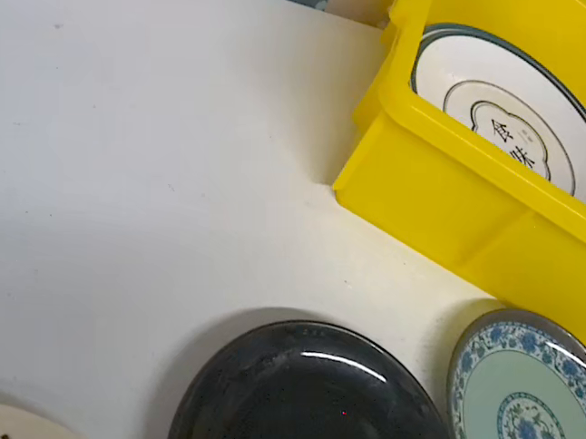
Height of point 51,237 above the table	0 centimeters
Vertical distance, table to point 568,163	3 centimeters
